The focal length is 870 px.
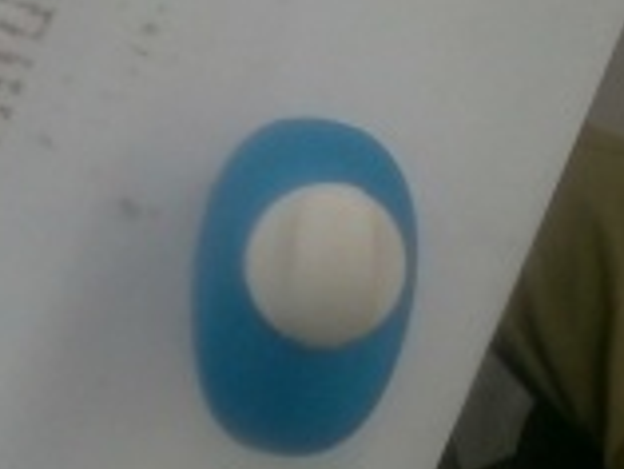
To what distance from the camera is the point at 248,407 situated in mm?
203

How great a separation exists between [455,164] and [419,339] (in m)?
0.08

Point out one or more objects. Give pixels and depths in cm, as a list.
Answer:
- bottle [300,323]: 17.4 cm

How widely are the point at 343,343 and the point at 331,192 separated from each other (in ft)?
0.11

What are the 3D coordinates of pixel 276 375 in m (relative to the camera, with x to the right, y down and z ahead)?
(-0.008, 0.032, 0.192)

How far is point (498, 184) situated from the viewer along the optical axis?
377 millimetres

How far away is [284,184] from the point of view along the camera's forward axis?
0.18m

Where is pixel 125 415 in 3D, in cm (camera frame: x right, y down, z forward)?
(-7.8, 7.6, 35.2)

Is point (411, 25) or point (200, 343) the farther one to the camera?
point (411, 25)

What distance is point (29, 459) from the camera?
0.35 metres

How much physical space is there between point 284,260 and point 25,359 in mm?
215

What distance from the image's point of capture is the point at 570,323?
1.748 feet

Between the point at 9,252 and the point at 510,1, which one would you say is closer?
the point at 9,252

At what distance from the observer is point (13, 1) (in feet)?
1.15

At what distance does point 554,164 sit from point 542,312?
0.577ft

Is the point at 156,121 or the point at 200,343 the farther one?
the point at 156,121

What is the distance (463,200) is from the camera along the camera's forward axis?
1.229ft

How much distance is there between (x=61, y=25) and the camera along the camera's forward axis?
13.88 inches
